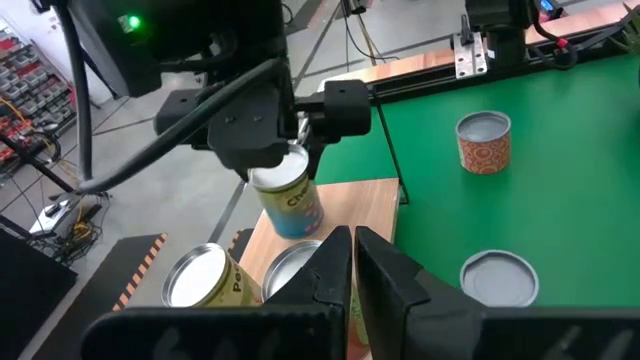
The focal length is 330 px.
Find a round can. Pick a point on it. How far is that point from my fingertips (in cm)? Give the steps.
Where the fingertips would meet: pixel (352, 239), depth ≈ 11.0 cm
Round can: pixel (483, 129), depth ≈ 41.4 cm
Forward = object depth - fingertip depth = 41.4 - 11.0 = 30.4 cm
Right of the fingertips ≈ 19.6 cm
Down from the fingertips ≈ -8.8 cm
Total distance = sqrt(forward^2 + right^2 + down^2) = sqrt(30.4^2 + 19.6^2 + (-8.8)^2) = 37.2 cm
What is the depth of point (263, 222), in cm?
45.8
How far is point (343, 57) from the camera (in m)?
3.02
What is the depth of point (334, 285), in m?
0.07
